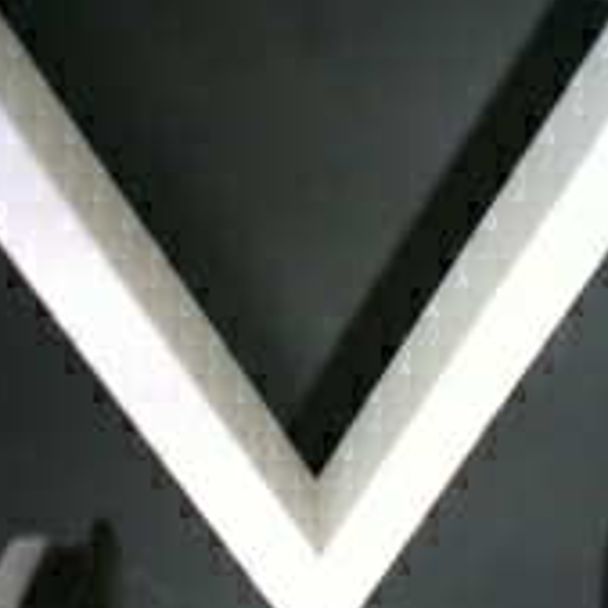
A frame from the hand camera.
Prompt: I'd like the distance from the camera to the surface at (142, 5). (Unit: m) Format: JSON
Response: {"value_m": 0.191}

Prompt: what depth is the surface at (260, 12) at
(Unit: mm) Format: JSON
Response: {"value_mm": 193}

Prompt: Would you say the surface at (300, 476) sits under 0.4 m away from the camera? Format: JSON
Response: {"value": true}

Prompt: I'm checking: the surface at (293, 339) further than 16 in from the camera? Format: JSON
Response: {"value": false}

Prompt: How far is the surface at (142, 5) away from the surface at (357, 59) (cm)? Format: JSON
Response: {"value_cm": 7.3}

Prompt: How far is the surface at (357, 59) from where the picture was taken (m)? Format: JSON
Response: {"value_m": 0.197}

